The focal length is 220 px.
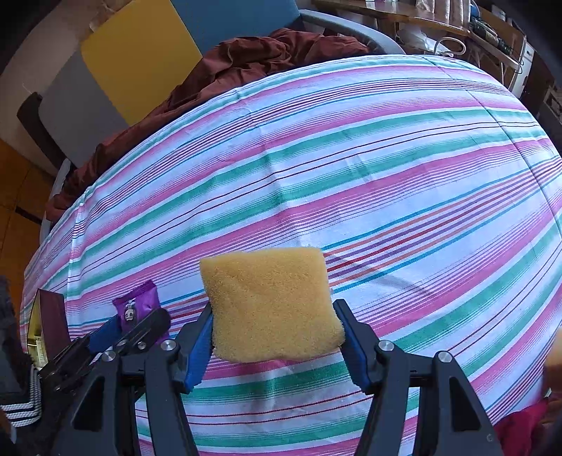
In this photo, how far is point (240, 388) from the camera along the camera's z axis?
12.8 centimetres

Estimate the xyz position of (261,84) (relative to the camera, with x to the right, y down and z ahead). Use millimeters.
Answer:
(-21, -219, 235)

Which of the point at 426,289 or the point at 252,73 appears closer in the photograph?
the point at 426,289

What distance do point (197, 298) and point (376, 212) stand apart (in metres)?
0.15

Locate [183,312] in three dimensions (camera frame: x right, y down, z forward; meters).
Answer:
(-0.075, 0.055, 0.159)

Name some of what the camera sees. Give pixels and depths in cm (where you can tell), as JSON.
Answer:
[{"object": "yellow sponge", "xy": [272, 303], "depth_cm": 8.8}, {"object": "dark maroon box", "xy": [52, 321]}, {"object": "packet", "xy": [137, 307], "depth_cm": 14.0}]

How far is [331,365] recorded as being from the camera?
12.1cm

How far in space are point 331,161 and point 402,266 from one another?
0.10m

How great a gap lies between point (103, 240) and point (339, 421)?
0.32 m

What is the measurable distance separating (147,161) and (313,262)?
268 mm

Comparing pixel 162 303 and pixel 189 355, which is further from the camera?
pixel 162 303

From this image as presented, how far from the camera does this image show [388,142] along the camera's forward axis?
0.16 metres

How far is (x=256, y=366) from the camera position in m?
0.13

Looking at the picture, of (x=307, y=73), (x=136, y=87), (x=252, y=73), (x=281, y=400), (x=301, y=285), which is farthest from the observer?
(x=136, y=87)

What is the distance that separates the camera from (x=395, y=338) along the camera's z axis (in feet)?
0.38

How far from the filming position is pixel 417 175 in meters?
0.15

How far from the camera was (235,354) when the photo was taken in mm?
83

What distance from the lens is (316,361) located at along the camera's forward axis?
124 millimetres
